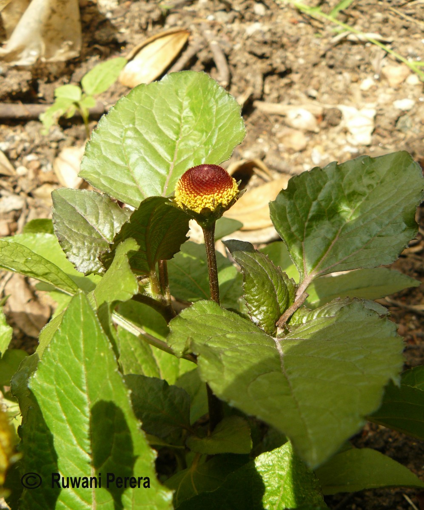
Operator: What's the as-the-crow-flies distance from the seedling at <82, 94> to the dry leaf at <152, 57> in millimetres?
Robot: 32 millimeters
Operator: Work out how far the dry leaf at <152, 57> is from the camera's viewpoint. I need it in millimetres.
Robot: 288 millimeters
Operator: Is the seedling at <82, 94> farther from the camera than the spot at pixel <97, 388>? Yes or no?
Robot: yes
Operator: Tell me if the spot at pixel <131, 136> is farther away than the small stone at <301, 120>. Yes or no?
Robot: no
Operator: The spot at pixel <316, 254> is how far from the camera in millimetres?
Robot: 174 millimeters
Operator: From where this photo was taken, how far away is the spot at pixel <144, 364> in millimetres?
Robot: 190 millimeters
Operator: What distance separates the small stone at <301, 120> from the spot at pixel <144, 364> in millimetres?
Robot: 134 millimeters
